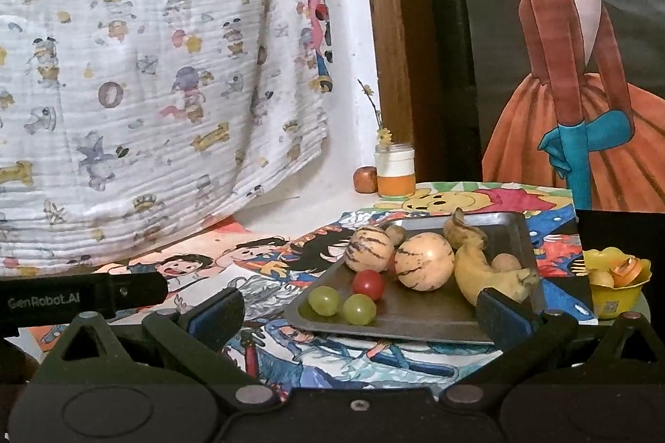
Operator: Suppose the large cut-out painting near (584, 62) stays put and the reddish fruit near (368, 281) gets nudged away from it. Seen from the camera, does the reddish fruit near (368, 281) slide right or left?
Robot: left
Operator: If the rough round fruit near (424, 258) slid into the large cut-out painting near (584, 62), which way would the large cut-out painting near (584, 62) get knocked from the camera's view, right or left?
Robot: right
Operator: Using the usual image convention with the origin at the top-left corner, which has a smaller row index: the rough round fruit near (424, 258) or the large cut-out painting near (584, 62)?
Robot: the large cut-out painting
